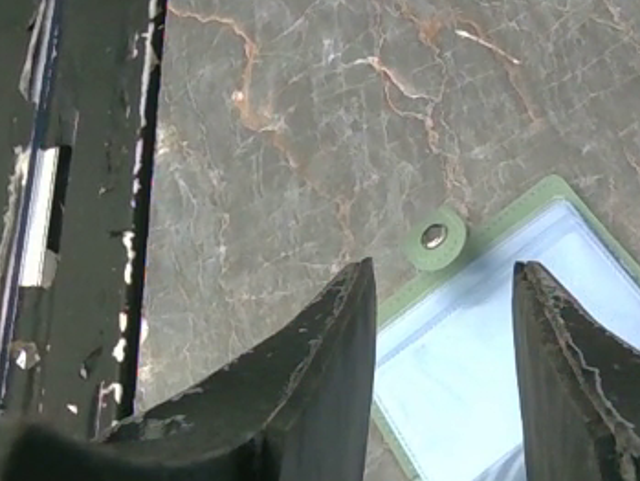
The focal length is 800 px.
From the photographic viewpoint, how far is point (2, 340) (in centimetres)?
37.1

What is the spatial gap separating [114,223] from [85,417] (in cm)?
8.4

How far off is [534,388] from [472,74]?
0.725 ft

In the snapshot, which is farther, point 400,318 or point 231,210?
point 231,210

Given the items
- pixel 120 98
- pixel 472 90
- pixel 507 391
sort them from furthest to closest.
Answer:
pixel 120 98 → pixel 472 90 → pixel 507 391

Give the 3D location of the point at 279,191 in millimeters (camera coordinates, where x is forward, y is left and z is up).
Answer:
(336, 15, 21)

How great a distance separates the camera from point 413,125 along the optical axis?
0.318 metres

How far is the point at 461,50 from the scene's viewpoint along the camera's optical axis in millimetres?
319

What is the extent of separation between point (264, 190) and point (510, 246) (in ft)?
0.375

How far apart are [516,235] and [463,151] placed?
0.047 m

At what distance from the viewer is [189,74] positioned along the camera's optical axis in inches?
15.06

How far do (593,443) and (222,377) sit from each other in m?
0.044

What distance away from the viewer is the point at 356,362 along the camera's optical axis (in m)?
0.119

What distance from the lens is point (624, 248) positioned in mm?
262

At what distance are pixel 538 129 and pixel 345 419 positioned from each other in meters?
0.210

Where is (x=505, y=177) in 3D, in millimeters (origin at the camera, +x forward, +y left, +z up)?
(291, -70, 24)

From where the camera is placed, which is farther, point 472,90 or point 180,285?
point 180,285

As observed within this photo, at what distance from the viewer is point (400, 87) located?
326 mm

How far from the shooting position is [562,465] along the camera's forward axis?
0.280 ft

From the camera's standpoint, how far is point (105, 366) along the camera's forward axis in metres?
0.345

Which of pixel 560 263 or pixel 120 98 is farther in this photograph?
pixel 120 98

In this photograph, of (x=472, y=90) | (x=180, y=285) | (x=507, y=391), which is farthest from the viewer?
(x=180, y=285)

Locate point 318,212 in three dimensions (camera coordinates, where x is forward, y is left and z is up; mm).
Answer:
(324, 0, 12)
